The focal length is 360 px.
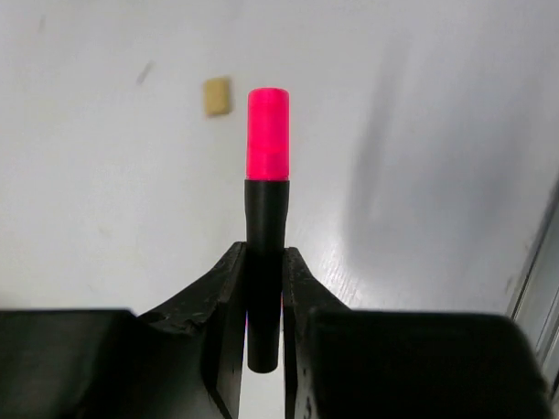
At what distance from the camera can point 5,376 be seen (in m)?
0.03

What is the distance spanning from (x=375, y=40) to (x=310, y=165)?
11.8 cm

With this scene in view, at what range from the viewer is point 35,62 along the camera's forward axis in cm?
43.2

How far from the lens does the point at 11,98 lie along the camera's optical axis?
44.3 cm

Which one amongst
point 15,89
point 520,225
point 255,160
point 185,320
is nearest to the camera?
point 185,320

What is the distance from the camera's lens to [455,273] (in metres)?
0.28

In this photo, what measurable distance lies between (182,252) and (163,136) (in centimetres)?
12.0

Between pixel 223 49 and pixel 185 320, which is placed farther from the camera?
pixel 223 49

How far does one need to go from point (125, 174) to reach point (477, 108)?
33.8 centimetres

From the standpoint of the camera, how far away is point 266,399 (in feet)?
1.07

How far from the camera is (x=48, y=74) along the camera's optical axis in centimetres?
42.4

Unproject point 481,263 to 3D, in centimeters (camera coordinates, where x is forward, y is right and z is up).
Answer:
(27.5, 15.6, -4.2)

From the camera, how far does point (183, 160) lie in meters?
0.36

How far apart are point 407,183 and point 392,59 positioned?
10.5cm

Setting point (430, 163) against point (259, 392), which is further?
point (259, 392)

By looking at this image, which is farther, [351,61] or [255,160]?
[351,61]

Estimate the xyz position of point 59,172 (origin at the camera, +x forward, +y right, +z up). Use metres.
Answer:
(0.415, -0.256, 0.043)

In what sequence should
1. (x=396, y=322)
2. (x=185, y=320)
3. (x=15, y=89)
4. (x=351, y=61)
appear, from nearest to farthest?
(x=396, y=322)
(x=185, y=320)
(x=351, y=61)
(x=15, y=89)

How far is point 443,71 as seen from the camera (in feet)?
0.94

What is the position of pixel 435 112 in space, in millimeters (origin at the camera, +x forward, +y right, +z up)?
(288, 125, 78)

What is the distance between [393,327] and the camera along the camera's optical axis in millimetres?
33

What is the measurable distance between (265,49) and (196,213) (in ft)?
0.56

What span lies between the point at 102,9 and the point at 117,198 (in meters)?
0.21
